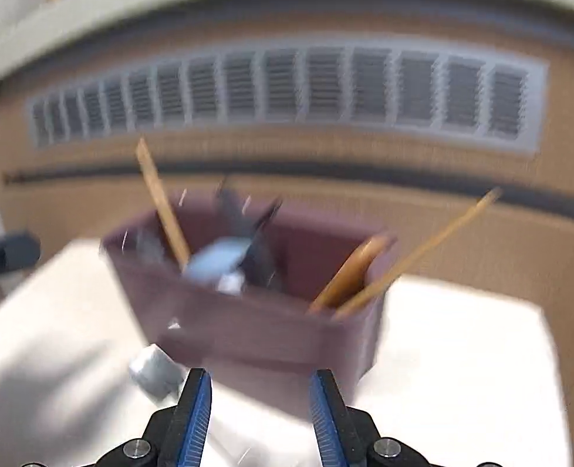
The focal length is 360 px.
<question>hey which is further back, point (431, 378) or the bin at (260, 323)</question>
<answer>point (431, 378)</answer>
<question>Check whether point (122, 261) lies at a greater depth than point (308, 42). Return a boolean.</question>
<answer>false</answer>
<question>Say the depth of the spoon at (158, 373).</question>
<answer>190 millimeters, roughly.</answer>
<question>Tell me how far into the scene point (148, 24) sits, measured from the camera.</question>
<answer>Estimated at 299 millimeters.</answer>
<question>Need depth of point (518, 309) from the camera.</question>
<answer>Approximately 287 millimeters.</answer>
